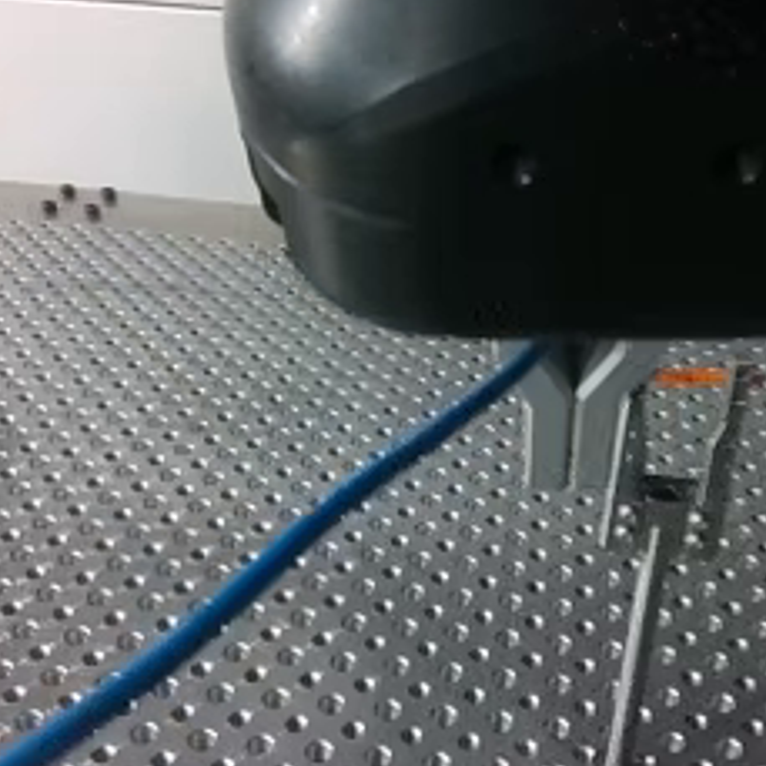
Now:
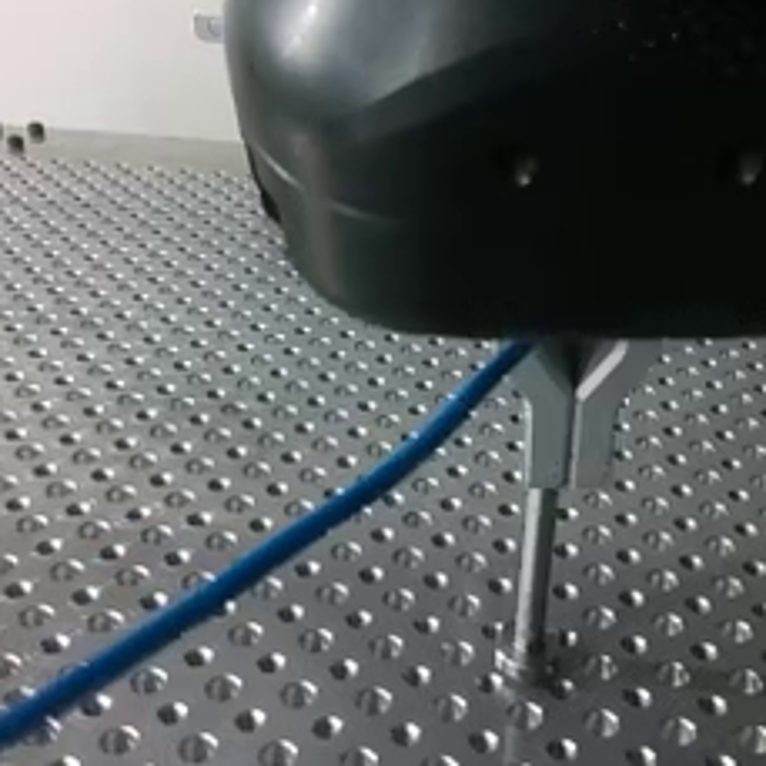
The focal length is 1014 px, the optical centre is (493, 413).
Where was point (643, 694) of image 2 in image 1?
out of view
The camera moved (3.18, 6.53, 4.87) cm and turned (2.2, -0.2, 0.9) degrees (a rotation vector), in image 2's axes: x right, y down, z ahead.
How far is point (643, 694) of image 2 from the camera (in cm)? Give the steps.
Match in image 1: out of view, so can't triangulate
Estimated depth: about 27.7 cm
